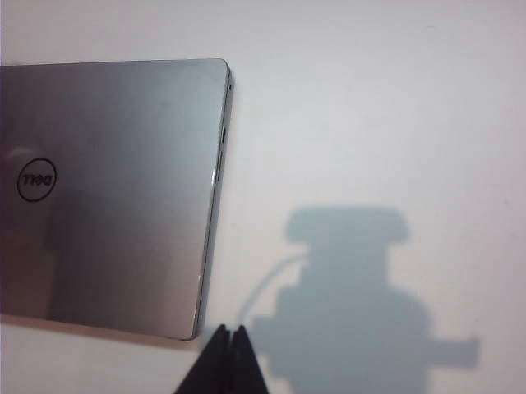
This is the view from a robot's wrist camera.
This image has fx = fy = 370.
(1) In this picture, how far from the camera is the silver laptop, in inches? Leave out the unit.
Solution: 12.4
